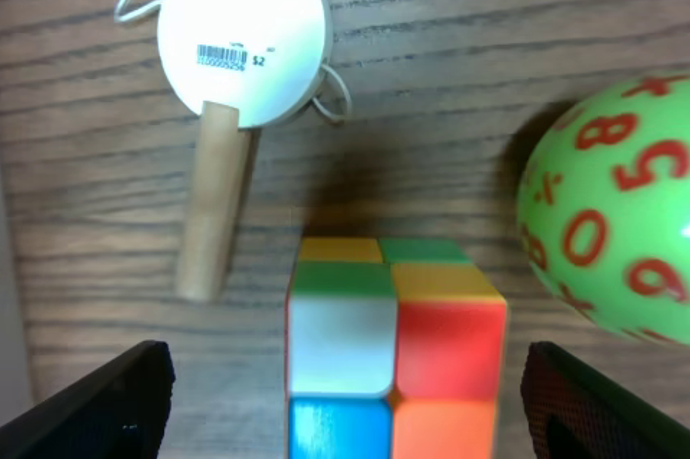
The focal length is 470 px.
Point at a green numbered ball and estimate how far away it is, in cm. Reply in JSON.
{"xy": [663, 193], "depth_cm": 8.9}
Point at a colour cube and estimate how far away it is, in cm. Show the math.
Location: (396, 310)
Edge pixels: (287, 348), (503, 348)
Size in the image = 503 - 287 = 216 px
Actual size: about 4.6 cm
Distance from the camera = focal length * actual size / size in the image = 470 * 4.6 / 216 = 10.0 cm
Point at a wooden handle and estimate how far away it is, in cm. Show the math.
Location: (221, 157)
Edge pixels: (197, 299), (229, 106)
Size in the image = sqrt((229 - 197)^2 + (299 - 106)^2) = 196 px
Actual size: about 5.8 cm
Distance from the camera = focal length * actual size / size in the image = 470 * 5.8 / 196 = 13.9 cm
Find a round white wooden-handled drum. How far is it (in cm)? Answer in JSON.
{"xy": [244, 15], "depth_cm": 12.4}
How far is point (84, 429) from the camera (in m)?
0.066
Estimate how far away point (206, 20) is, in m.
0.127
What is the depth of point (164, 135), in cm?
14.5
